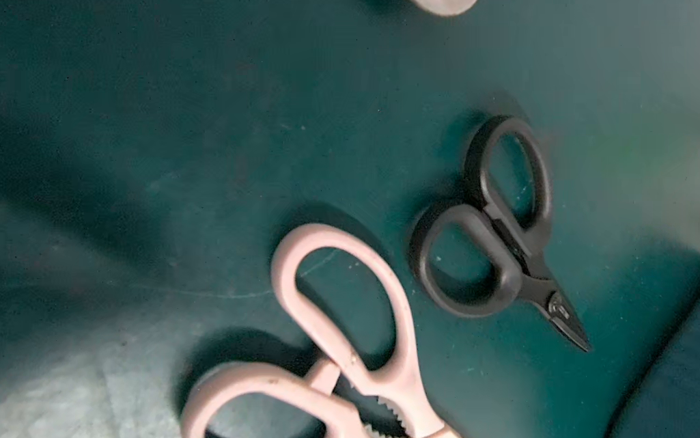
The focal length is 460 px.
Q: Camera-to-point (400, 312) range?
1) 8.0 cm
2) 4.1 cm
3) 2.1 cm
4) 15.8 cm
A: 4
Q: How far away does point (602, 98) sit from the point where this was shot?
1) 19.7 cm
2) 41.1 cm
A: 1
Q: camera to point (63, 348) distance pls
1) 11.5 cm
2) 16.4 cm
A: 1
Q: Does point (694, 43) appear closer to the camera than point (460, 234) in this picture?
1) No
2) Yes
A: 1
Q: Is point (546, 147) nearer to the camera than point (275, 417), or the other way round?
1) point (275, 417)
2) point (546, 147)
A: 1
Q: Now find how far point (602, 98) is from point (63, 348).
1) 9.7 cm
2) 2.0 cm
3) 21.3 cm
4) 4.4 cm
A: 3
